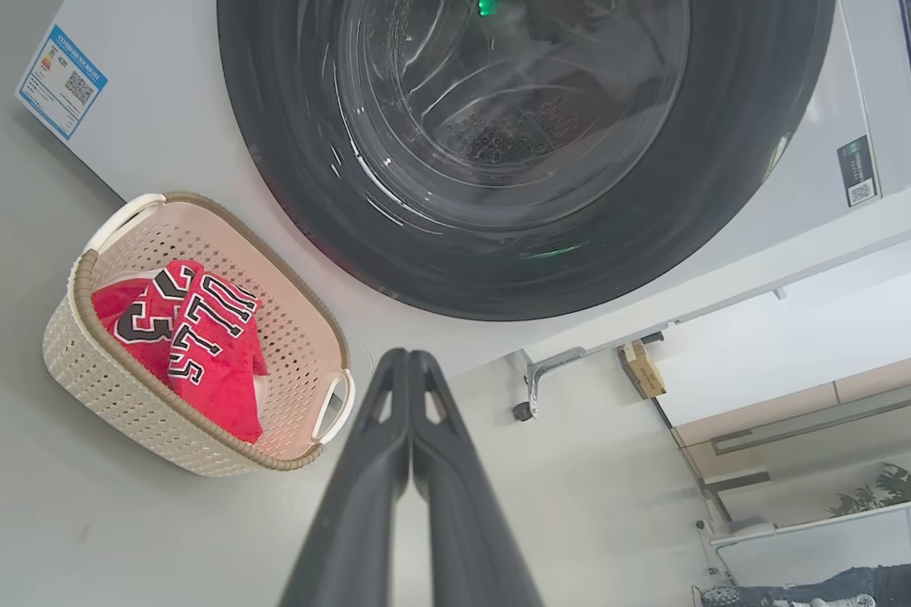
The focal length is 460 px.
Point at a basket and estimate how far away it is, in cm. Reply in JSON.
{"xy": [310, 363], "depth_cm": 56.0}
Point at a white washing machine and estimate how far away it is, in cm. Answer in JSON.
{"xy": [557, 194], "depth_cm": 47.1}
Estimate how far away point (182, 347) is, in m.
0.420
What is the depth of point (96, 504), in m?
0.412
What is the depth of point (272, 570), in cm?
55.8
